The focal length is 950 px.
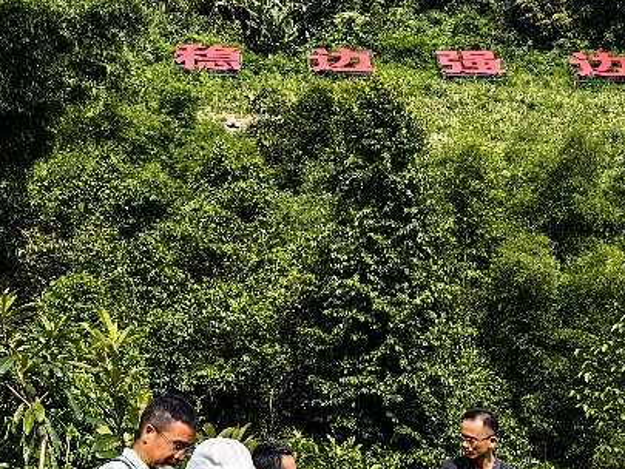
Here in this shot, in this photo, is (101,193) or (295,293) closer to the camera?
(295,293)

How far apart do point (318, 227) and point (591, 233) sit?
7849 millimetres

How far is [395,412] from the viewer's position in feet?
45.6

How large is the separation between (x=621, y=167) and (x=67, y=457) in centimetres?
2504

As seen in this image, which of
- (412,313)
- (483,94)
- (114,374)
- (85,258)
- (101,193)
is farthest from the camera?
(483,94)

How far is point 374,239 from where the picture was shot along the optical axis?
46.1 ft

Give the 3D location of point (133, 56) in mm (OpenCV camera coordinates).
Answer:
(-7197, -7132, 38942)

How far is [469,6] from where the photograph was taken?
5219 cm

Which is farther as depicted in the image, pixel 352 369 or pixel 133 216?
pixel 133 216

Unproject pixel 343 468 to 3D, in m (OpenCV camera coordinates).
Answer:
(0.29, 2.17, 8.68)

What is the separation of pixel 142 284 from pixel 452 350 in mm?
6956

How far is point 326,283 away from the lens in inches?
568

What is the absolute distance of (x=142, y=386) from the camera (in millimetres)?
5354

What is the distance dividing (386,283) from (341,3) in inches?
1504

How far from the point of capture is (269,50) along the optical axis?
150 ft

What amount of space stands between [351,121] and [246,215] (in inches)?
391

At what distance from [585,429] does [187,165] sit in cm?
1531

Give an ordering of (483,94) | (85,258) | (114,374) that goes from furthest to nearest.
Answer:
1. (483,94)
2. (85,258)
3. (114,374)

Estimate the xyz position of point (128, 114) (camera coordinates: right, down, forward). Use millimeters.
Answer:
(-5876, -3801, 30849)

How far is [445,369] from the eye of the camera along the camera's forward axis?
14.3 m

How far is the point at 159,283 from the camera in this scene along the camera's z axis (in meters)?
19.0

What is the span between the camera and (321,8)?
49291mm

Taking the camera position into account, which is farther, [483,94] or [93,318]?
[483,94]
